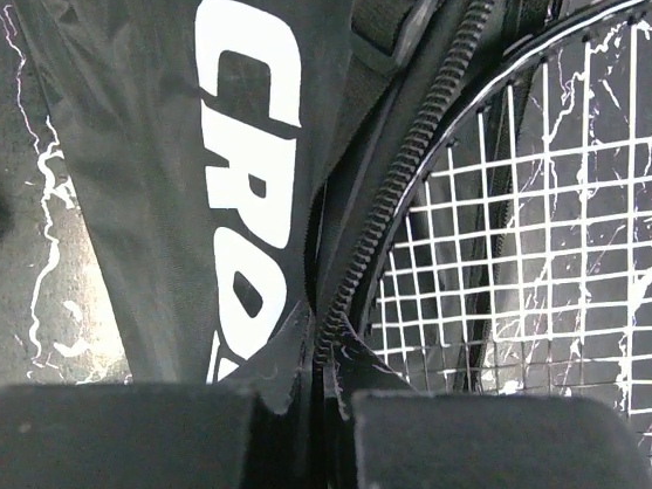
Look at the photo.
deeper of the spot at [19, 344] and the spot at [548, 371]: the spot at [548, 371]
deeper of the spot at [68, 254] and the spot at [597, 319]: the spot at [597, 319]
estimated 3D distance, the spot at [519, 198] to the spot at [544, 114]: 4.6 centimetres
depth reading for the spot at [519, 198]: 24.6 centimetres
